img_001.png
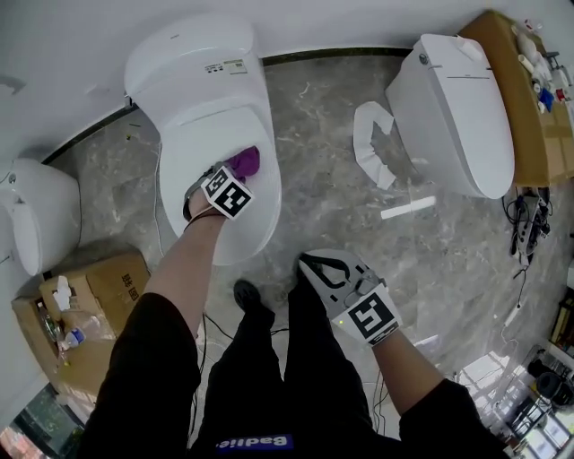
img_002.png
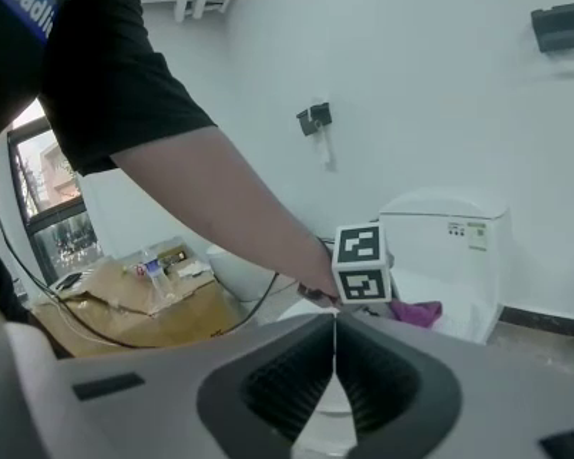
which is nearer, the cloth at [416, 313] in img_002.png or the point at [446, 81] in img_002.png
The nearer one is the cloth at [416, 313] in img_002.png.
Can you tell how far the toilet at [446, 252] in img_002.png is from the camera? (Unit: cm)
Somewhere near 49.0 cm.
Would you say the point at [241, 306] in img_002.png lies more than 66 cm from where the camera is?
Yep.
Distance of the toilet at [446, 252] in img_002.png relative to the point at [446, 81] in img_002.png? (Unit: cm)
It's about 58.9 cm.
